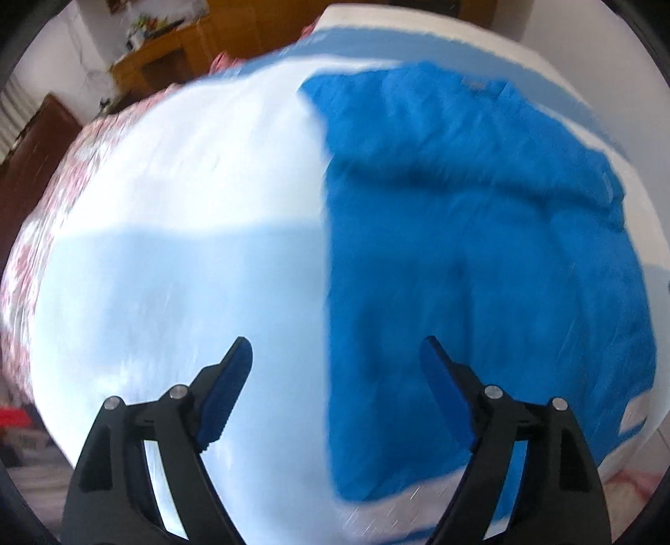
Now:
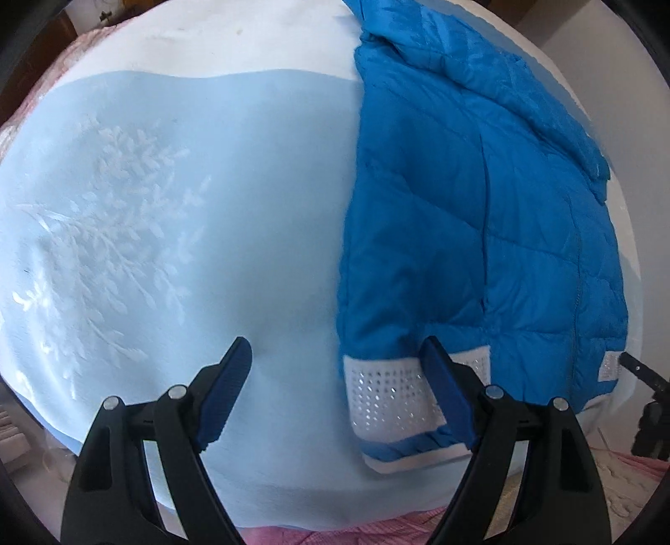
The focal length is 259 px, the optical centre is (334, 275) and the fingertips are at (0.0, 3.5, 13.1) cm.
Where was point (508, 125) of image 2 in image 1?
[499, 212]
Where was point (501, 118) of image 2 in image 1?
[491, 207]
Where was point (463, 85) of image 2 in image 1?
[444, 185]
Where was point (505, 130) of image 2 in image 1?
[495, 223]
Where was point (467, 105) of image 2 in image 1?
[449, 210]
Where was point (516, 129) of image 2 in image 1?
[508, 212]
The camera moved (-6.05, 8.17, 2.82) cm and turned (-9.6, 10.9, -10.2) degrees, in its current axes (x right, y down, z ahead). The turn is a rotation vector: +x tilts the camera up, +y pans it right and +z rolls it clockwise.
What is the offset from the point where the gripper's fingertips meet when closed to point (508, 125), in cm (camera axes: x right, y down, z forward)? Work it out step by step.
Same point in image 1: (499, 212)
Lens distortion: too large to triangulate
Depth ≈ 17.0 cm
Right of the camera ≈ 16.2 cm
Down from the camera ≈ -14.1 cm
Offset = (right, down, depth) − fingertips = (16.2, -14.1, 17.0) − (0.0, 3.5, 13.1) = (16.2, -17.6, 3.9) cm
If I closed now, would that point be between the fingertips? no
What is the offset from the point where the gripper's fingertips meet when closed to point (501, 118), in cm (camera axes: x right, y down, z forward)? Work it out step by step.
Same point in image 1: (491, 207)
Lens distortion: too large to triangulate
Depth ≈ 16.9 cm
Right of the camera ≈ 15.5 cm
Down from the camera ≈ -14.5 cm
Offset = (right, down, depth) − fingertips = (15.5, -14.5, 16.9) − (0.0, 3.5, 13.1) = (15.5, -18.0, 3.8) cm
If I closed now, would that point be between the fingertips? no
